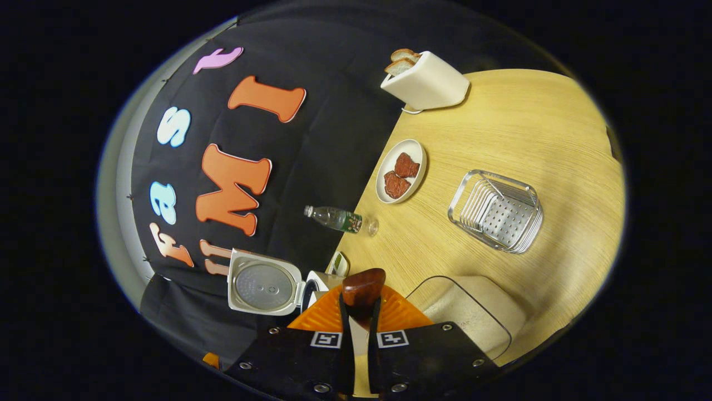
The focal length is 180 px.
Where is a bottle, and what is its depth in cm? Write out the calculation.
Location: (342, 220)
Endpoints: (304, 210), (377, 230)
Apparent size = √((377 - 304)² + (230 - 210)²) = 76 px
Real size ≈ 22.9 cm
Distance from the camera = focal length × real size / apparent size = 180 × 22.9 / 76 = 54.2 cm
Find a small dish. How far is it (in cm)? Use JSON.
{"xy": [409, 145], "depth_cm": 48.5}
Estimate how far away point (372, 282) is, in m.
0.101
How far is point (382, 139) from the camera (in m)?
0.683
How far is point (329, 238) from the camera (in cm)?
81.1
